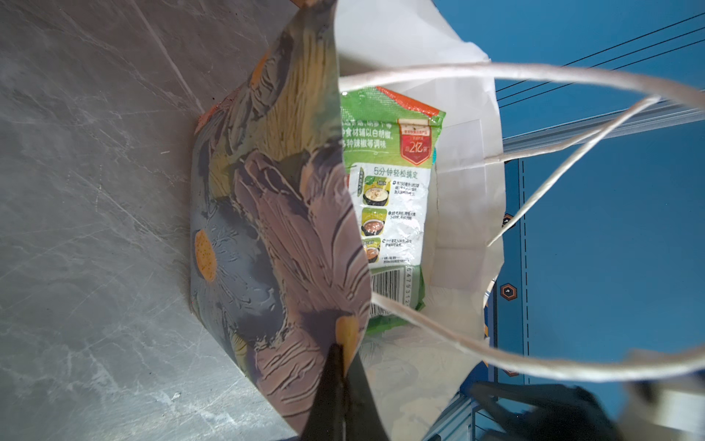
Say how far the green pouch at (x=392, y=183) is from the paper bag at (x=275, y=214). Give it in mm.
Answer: Somewhere around 88 mm.
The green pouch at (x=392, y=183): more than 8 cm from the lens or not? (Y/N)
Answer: Y
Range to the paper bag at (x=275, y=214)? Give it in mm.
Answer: Approximately 109 mm.
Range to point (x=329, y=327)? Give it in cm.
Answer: It's about 9.1 cm away.
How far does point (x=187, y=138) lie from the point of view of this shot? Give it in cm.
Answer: Estimated at 27.5 cm.
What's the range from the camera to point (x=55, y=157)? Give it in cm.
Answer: 20.8 cm or so.
